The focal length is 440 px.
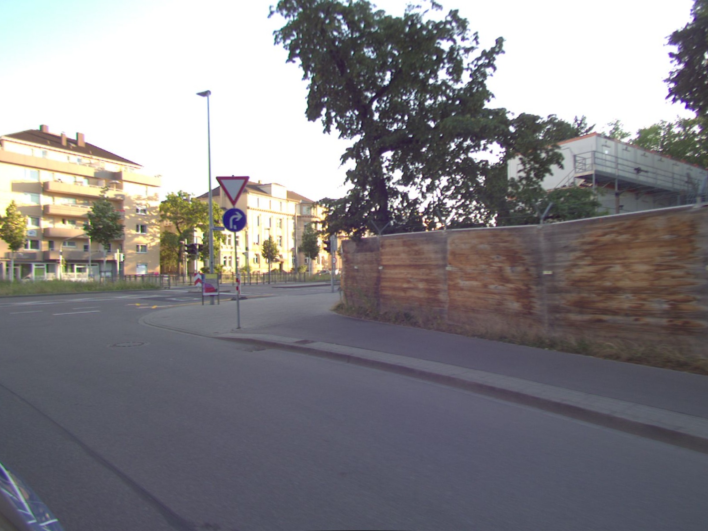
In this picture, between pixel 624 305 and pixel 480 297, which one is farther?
pixel 480 297

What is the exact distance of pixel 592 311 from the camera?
7.11 m

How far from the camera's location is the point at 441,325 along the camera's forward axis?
31.8 feet

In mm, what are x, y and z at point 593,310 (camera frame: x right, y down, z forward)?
(3882, 709, 7080)

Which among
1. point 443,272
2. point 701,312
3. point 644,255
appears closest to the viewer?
point 701,312

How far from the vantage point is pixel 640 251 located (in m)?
6.44

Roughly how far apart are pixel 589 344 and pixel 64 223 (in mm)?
65363

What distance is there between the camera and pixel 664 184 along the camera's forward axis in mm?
30013

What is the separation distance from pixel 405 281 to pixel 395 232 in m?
2.97

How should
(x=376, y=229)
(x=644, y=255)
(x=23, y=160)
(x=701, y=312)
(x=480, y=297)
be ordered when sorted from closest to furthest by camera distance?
(x=701, y=312), (x=644, y=255), (x=480, y=297), (x=376, y=229), (x=23, y=160)

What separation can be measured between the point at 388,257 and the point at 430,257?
5.08 feet

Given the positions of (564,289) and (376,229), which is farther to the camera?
(376,229)

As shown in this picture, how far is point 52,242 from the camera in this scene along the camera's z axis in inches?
2210

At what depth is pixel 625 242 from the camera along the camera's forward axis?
6625 millimetres

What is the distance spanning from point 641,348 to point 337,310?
28.1 feet

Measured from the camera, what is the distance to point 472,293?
9.21 metres

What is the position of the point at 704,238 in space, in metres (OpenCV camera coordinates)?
(4.69, -0.35, 5.81)

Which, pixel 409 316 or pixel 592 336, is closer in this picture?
pixel 592 336

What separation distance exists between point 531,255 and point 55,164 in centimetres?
6417

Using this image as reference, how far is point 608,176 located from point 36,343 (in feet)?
85.6

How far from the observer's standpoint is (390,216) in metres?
13.9

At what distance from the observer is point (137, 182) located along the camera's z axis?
64.1 m

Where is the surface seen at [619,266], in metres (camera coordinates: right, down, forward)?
(4.10, 0.02, 6.72)
